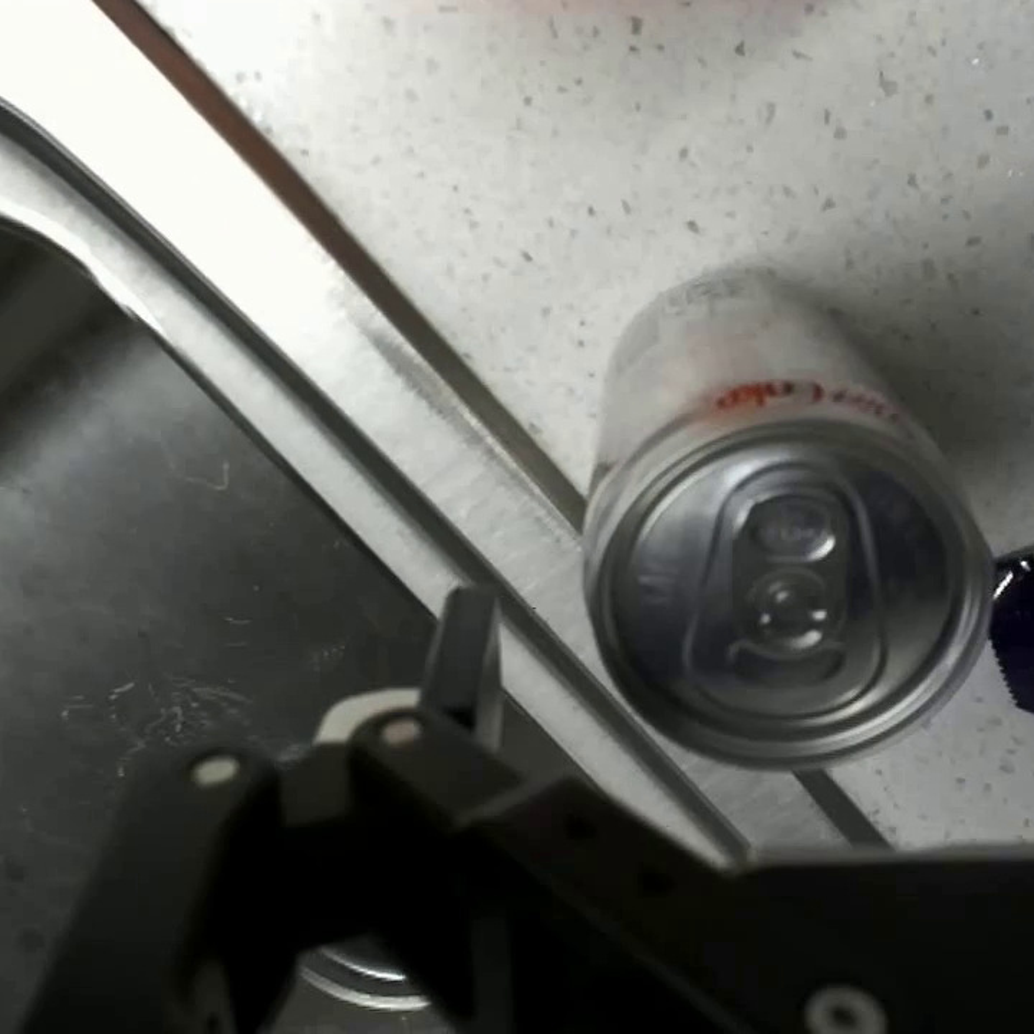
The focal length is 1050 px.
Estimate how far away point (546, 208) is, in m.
0.226
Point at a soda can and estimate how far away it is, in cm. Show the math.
Pixel: (781, 540)
Edge pixels: (589, 607), (931, 440)
Size in pixels = √((931 - 589)² + (607 - 440)²) = 381 px
Real size ≈ 5.1 cm
Distance = focal length · real size / size in pixels = 1050 · 5.1 / 381 = 14.1 cm
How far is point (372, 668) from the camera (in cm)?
41.8
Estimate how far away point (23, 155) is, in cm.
22.9
